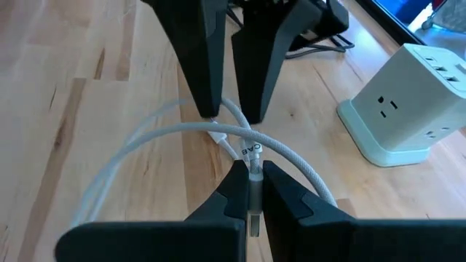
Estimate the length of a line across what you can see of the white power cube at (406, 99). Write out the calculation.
True size ≈ 8.4 cm
Opposite edges: (379, 70), (441, 138)
Size in the image = √((441 − 379)² + (138 − 70)²) = 92 px
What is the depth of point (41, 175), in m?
0.146
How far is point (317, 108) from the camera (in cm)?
25.7
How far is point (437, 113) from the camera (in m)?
0.182
